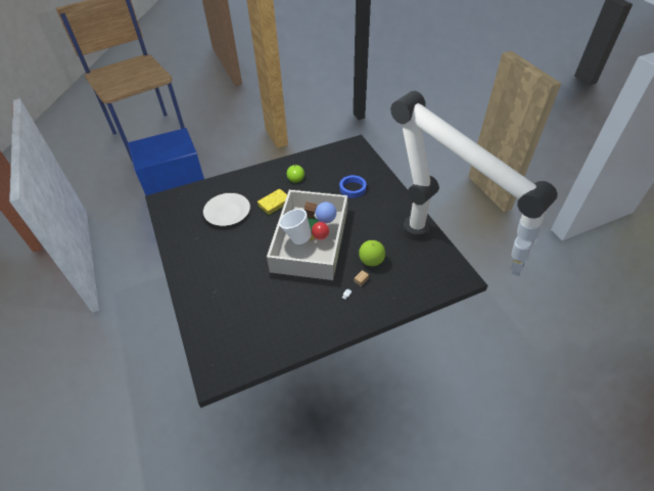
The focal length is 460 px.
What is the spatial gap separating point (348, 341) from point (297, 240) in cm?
35.8

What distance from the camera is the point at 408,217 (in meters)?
1.516

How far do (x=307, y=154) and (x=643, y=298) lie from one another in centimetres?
179.5

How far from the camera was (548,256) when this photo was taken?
242.1cm

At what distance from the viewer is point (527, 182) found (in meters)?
1.103

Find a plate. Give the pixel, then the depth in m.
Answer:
[226, 209], 1.600 m

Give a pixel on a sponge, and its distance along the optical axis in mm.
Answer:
(273, 203), 1579 mm

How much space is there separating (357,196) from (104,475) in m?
1.436

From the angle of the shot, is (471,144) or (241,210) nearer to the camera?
(471,144)

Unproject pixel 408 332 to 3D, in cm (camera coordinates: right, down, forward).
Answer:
(38.1, 40.9, 213.5)

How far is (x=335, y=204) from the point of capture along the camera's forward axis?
155.6 centimetres

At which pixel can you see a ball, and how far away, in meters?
(326, 212), 1.429 meters

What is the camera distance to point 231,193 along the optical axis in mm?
1627

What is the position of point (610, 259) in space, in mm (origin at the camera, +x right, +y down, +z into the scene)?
(1492, 73, 2399)

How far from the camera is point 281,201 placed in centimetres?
158.5

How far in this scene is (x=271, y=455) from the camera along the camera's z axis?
5.870 feet

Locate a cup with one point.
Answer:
[298, 231]

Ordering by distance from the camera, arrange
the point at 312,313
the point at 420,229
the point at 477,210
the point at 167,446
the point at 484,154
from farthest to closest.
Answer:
the point at 477,210 > the point at 167,446 > the point at 420,229 > the point at 312,313 > the point at 484,154

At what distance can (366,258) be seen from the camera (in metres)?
1.378

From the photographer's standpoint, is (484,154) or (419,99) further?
(419,99)

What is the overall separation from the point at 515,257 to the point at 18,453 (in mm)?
1995
